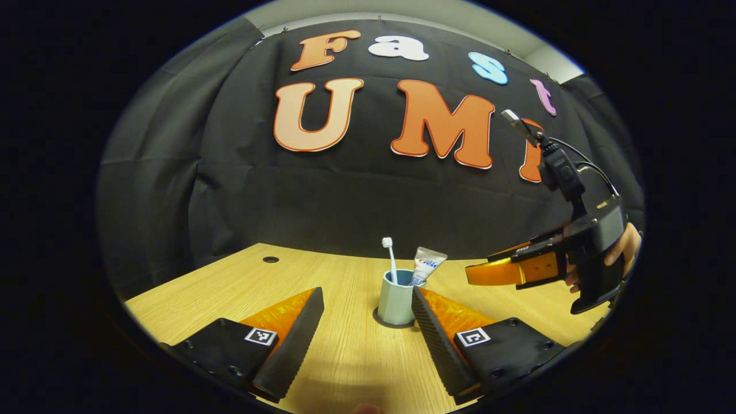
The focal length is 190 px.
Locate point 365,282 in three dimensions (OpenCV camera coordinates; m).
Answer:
(0.000, 0.223, 0.484)

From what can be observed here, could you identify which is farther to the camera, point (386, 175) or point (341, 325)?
point (386, 175)

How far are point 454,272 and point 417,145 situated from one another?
501 millimetres

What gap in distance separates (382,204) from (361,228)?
109 mm

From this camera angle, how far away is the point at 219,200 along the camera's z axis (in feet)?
1.74

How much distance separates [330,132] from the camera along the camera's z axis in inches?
21.51

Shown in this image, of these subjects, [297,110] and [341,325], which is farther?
[297,110]

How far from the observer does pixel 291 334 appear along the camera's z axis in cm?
7.3

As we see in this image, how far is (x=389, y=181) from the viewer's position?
0.57 m

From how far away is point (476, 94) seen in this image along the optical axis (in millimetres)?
481

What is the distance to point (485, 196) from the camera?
0.56m

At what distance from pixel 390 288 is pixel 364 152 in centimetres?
45.6

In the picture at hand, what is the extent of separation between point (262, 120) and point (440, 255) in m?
0.77

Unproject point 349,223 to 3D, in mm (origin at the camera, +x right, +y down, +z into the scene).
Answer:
(-52, 39, 592)

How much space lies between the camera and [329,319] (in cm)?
30.8

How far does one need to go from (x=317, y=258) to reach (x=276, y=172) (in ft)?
1.22

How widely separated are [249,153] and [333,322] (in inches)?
26.65

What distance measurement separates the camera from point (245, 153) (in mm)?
551

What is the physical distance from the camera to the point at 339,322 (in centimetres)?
30.2

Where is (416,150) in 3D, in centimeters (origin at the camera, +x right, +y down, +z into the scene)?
(16.0, -22.6, 54.1)
